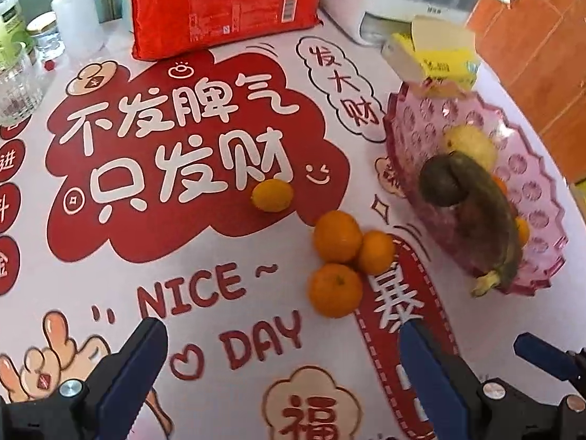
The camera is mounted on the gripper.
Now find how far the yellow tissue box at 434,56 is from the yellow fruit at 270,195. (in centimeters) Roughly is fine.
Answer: 35 centimeters
